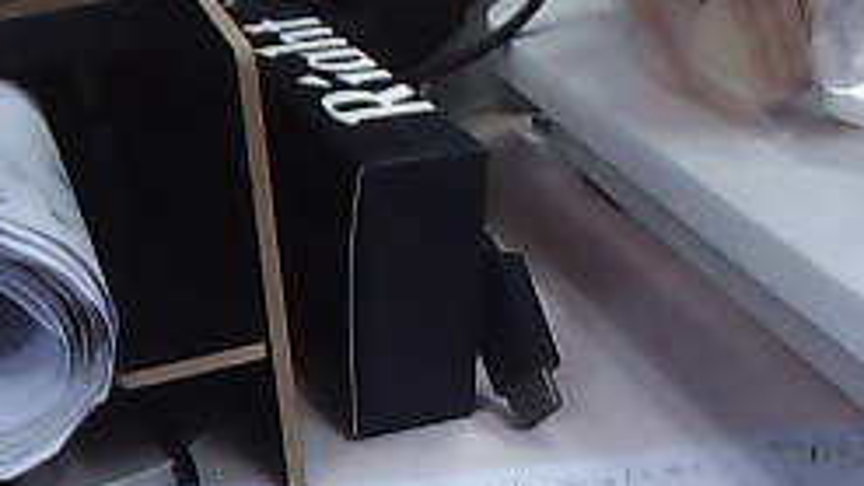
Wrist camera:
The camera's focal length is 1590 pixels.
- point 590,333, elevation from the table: 0.000 meters
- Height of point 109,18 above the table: 0.103 meters
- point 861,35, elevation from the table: 0.084 meters
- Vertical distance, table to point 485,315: 0.028 meters
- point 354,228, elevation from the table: 0.064 meters
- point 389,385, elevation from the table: 0.017 meters
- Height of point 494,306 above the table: 0.030 meters
